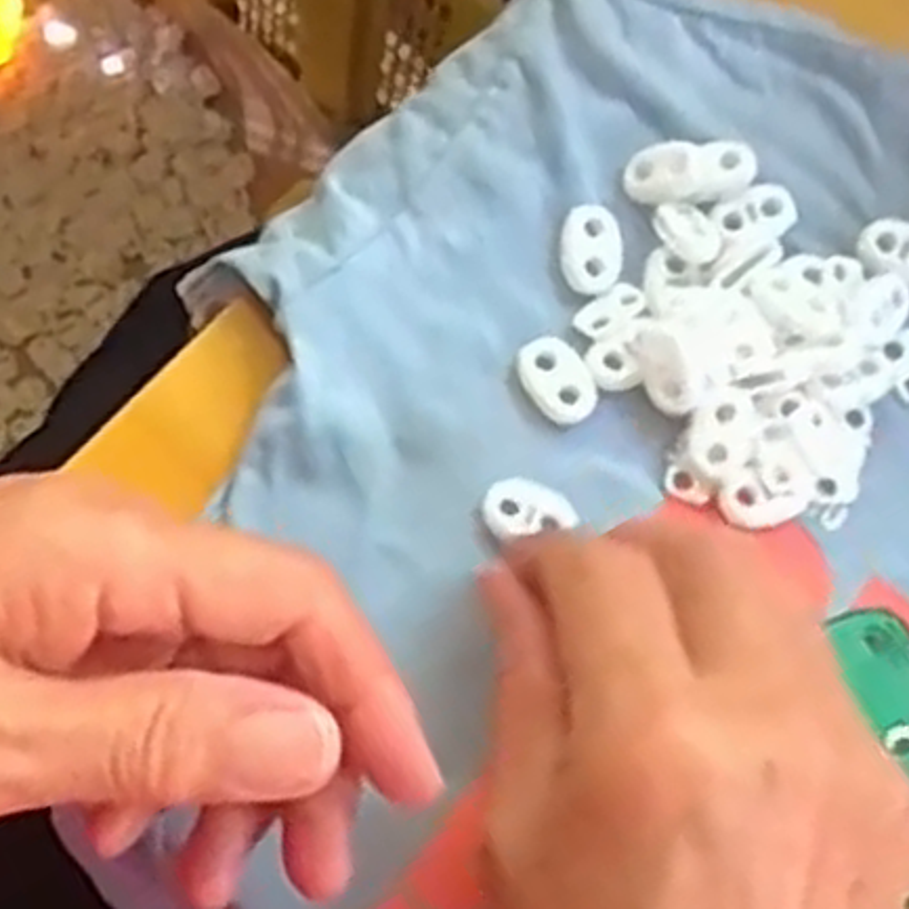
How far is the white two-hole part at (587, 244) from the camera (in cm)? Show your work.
Edges: (590, 204), (590, 296)
Physical size ≈ 2.3 cm
Size in the image = 296 - 204 = 92 px
Focal length ≈ 1410 px
Depth = focal length · physical size / size in the image = 1410 · 2.3 / 92 = 35.2 cm
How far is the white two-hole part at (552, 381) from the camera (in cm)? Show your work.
Edges: (530, 341), (583, 420)
Physical size ≈ 2.4 cm
Size in the image = √((583 - 530)² + (420 - 341)²) = 95 px
Depth = focal length · physical size / size in the image = 1410 · 2.4 / 95 = 35.6 cm
